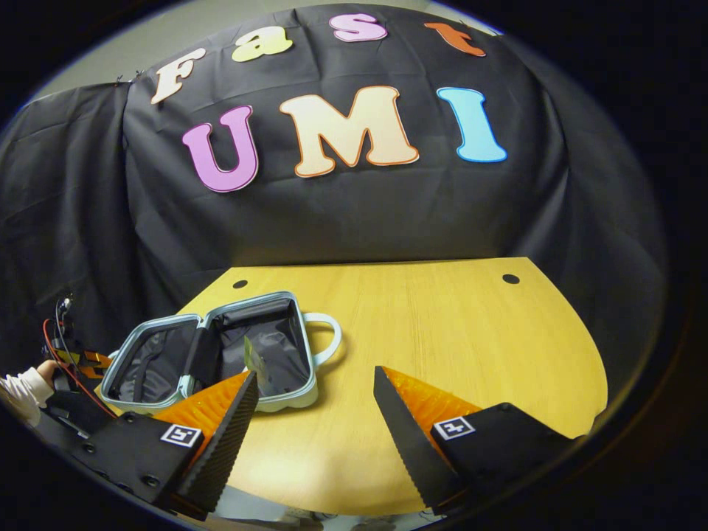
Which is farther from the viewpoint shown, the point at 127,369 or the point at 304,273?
the point at 304,273

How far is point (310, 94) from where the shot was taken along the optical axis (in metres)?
0.568

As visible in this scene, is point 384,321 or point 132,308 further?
point 132,308

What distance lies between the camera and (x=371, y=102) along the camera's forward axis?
0.576 metres

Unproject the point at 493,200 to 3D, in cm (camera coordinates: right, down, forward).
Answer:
(48.2, -24.6, 67.9)

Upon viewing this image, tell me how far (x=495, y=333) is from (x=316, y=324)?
422 mm

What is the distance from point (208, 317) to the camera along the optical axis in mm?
468

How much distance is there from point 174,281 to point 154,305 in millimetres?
197

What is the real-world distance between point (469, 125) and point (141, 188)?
4.380 ft

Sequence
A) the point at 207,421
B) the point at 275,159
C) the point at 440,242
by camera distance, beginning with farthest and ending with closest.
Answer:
the point at 440,242 → the point at 275,159 → the point at 207,421

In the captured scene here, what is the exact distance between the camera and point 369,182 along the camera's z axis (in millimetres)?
682

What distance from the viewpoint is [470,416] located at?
73mm

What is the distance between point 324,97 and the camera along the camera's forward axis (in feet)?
1.884

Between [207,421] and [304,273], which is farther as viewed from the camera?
[304,273]

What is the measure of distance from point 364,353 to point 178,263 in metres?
0.941

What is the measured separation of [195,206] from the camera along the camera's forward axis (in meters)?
0.727

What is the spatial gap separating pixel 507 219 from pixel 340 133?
2.122ft

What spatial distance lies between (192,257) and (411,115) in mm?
1045

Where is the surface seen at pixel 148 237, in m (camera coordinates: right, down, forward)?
(-0.942, -0.163, 0.792)

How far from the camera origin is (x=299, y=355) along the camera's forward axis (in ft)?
1.361

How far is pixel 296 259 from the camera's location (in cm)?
82.6

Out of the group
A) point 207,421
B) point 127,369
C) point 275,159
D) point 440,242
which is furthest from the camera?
point 440,242

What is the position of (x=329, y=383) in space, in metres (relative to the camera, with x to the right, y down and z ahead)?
(-0.037, 0.244, 0.381)
